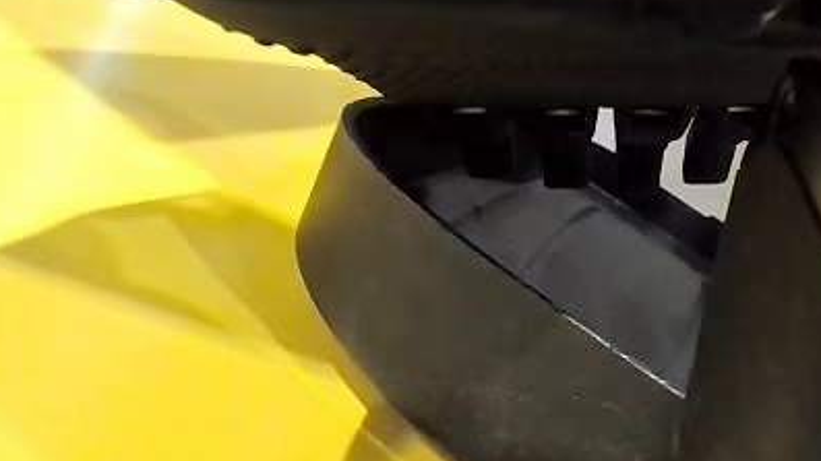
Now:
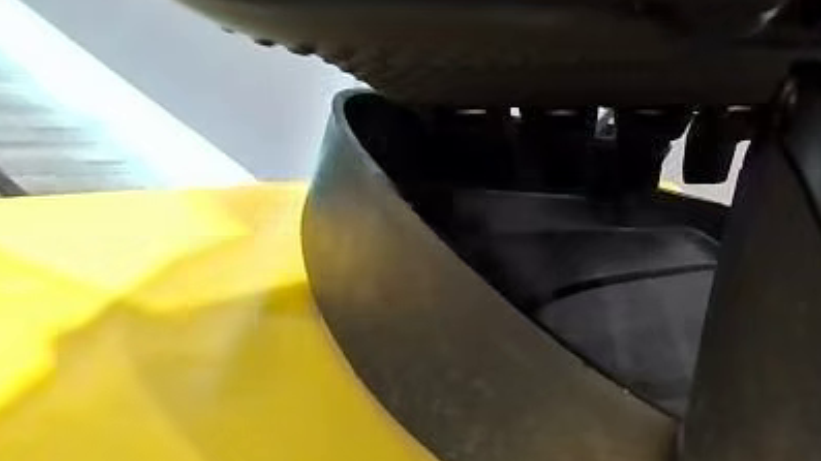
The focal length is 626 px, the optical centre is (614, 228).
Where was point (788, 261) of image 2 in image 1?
on the gripper
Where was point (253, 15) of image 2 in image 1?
on the gripper
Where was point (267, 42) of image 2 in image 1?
on the gripper
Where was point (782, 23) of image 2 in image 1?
on the gripper
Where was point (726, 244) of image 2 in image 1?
on the gripper
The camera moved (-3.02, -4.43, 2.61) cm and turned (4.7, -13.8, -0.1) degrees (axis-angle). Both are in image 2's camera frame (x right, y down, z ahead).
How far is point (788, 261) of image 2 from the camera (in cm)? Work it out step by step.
In image 1: it moves with the camera, so can't triangulate
Estimated depth: about 6.0 cm
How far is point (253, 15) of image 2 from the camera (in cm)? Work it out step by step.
In image 1: it moves with the camera, so can't triangulate
Estimated depth: about 5.8 cm
